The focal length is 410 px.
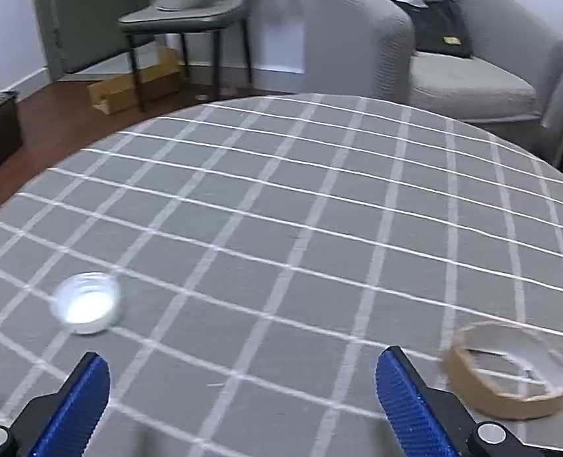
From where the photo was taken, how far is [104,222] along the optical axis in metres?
0.223

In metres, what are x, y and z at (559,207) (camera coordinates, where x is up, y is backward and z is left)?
(0.017, -0.248, -0.207)

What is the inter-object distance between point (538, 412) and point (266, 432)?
113 millimetres

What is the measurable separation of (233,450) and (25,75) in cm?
240.3

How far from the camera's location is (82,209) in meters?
0.232

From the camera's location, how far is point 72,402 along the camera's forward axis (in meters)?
0.080

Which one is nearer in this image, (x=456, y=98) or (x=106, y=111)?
(x=456, y=98)

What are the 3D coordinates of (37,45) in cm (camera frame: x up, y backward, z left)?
(108.3, -183.9, 137.2)

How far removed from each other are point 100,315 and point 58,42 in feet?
7.975

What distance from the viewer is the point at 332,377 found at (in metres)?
0.154

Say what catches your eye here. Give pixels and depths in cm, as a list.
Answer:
- spent cardboard tape core [508, 370]: 15.3 cm

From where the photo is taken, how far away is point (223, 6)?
4.045ft

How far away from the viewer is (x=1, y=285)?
0.592 feet

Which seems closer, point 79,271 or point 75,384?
point 75,384

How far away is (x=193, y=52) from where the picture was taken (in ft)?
5.475

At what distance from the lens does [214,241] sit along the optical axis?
0.696ft

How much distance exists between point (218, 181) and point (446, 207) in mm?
146

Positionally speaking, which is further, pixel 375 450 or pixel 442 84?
pixel 442 84
